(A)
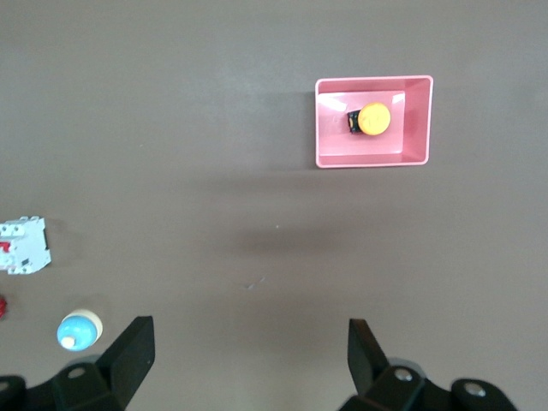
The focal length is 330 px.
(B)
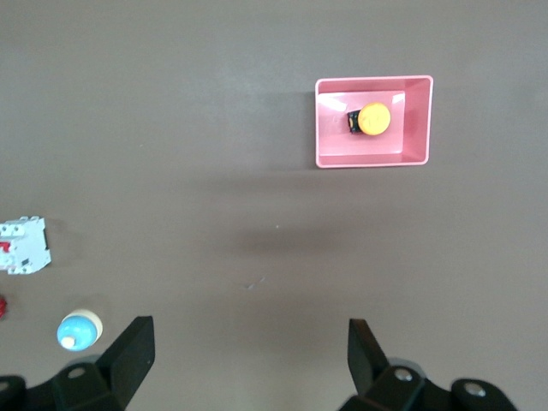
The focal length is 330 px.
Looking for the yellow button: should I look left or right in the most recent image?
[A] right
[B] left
A
